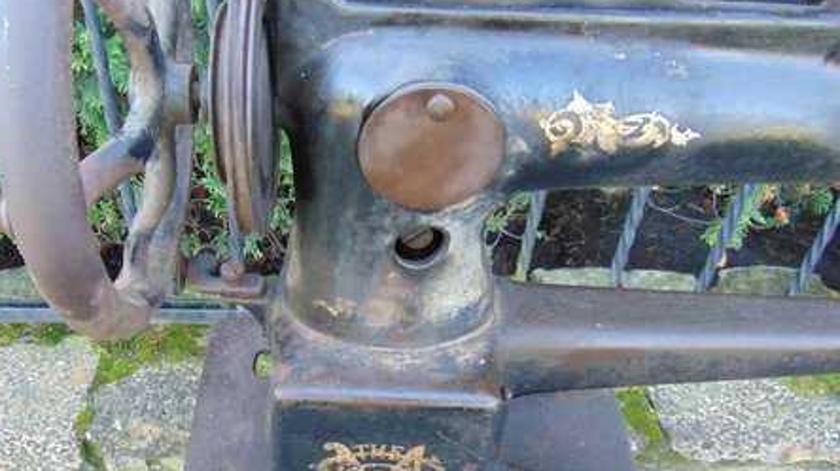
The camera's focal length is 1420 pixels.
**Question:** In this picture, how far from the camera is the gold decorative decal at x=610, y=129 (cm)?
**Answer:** 58.7 cm.

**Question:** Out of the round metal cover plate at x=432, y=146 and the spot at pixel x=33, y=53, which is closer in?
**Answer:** The spot at pixel x=33, y=53.

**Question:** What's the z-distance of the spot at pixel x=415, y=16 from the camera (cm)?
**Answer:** 57.8 cm.

